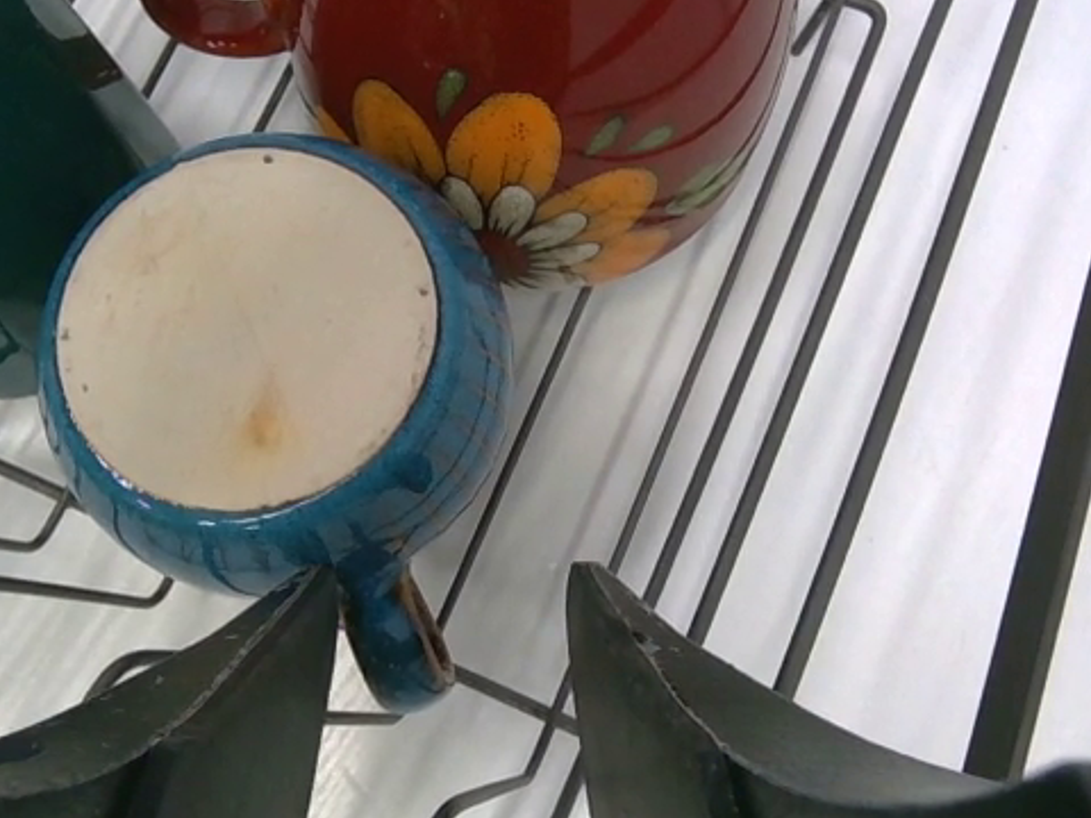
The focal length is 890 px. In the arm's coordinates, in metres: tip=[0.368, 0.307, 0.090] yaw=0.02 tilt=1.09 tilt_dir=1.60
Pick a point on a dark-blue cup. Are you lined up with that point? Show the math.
Dark-blue cup: pixel (273, 341)
Where the gripper would land if lowered straight down: (448, 607)
Offset right in the image ~ -0.026 m
Offset up in the image ~ 0.036 m
Image right, in the arm's axes = (cos(yaw), sin(yaw)) = (cos(0.02), sin(0.02)) = (1.000, 0.020)
Image up, in the arm's axes = (-sin(yaw), cos(yaw)) = (-0.020, 1.000)
Move = offset right * image right + offset up * image up = -0.026 * (1.000, 0.020) + 0.036 * (-0.020, 1.000) = (-0.027, 0.035) m
Goal = tip + move = (0.368, 0.307) + (-0.027, 0.035) = (0.341, 0.342) m
Length of the move = sqrt((-0.027)**2 + 0.035**2) = 0.044 m
Lined up (within 0.02 m)? 0.044 >= 0.02, so no
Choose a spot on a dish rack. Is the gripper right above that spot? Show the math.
Dish rack: pixel (819, 414)
Where the gripper would land if lowered straight down: (448, 607)
Offset right in the image ~ 0.093 m
Offset up in the image ~ 0.047 m
Image right, in the arm's axes = (cos(yaw), sin(yaw)) = (cos(0.02), sin(0.02)) = (1.000, 0.020)
Image up, in the arm's axes = (-sin(yaw), cos(yaw)) = (-0.020, 1.000)
Move = offset right * image right + offset up * image up = 0.093 * (1.000, 0.020) + 0.047 * (-0.020, 1.000) = (0.092, 0.049) m
Goal = tip + move = (0.368, 0.307) + (0.092, 0.049) = (0.460, 0.356) m
Length of the move = sqrt(0.092**2 + 0.049**2) = 0.104 m
Lined up (within 0.02 m)? 0.104 >= 0.02, so no
